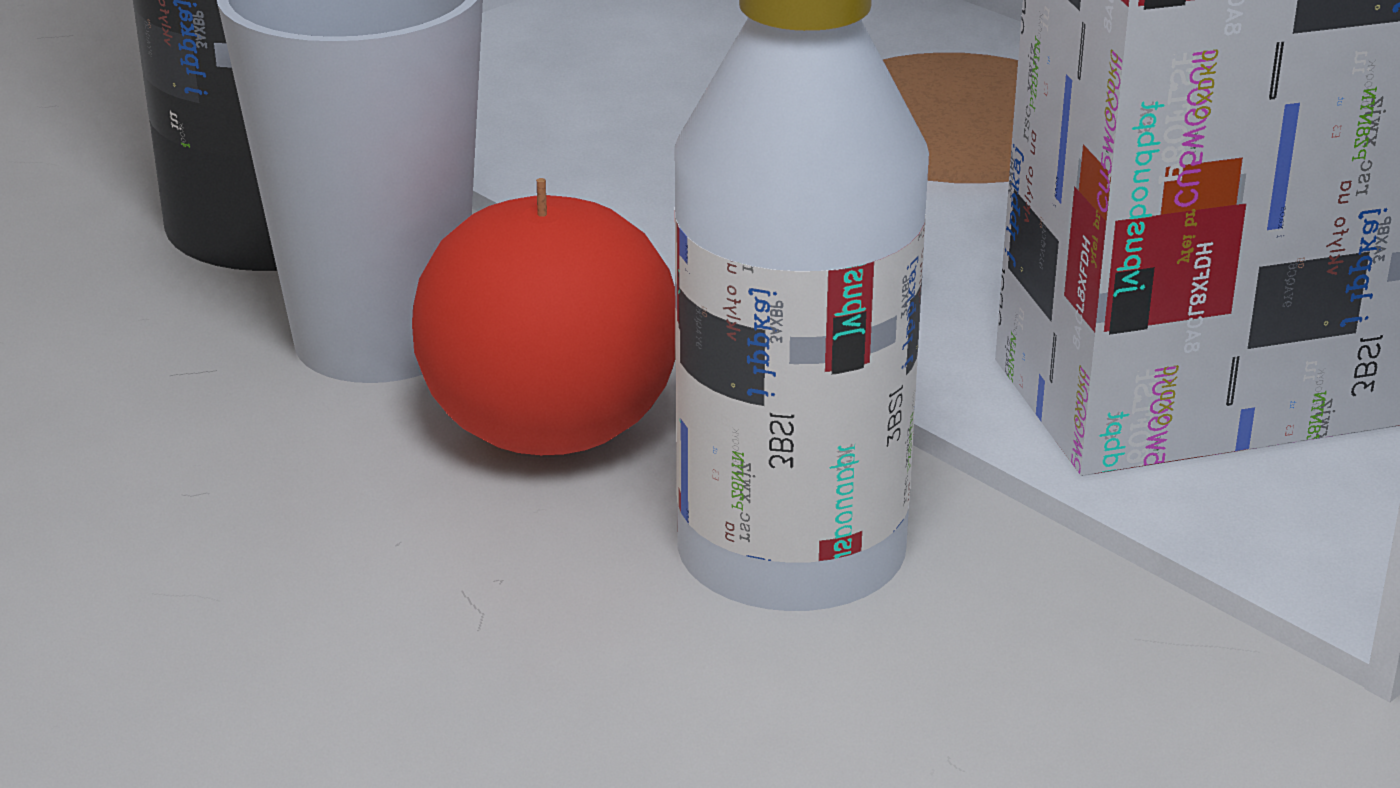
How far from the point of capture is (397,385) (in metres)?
0.68

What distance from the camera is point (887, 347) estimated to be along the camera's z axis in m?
0.55

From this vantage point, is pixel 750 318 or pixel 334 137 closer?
pixel 750 318

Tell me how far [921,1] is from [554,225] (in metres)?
0.33

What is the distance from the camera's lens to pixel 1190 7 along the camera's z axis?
556 mm

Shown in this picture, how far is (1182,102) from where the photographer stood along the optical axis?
1.867 feet

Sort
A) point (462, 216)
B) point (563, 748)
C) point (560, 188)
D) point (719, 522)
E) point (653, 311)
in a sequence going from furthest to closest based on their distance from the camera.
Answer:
point (560, 188), point (462, 216), point (653, 311), point (719, 522), point (563, 748)

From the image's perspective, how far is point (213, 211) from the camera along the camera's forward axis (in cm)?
72.5

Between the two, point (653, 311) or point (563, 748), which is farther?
point (653, 311)

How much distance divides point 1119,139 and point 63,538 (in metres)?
0.29

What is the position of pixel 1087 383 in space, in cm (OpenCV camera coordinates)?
(10.1, -0.3, 60.8)

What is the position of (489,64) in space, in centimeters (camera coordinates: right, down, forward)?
(-7.7, -12.0, 85.1)

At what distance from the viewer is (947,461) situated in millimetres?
640

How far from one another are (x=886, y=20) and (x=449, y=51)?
297 millimetres

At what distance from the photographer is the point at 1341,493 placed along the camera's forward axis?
0.62 meters

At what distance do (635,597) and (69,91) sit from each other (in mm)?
371

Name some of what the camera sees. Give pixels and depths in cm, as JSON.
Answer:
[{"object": "cup", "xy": [357, 161], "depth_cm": 63.1}]

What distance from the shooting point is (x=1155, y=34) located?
0.56 m
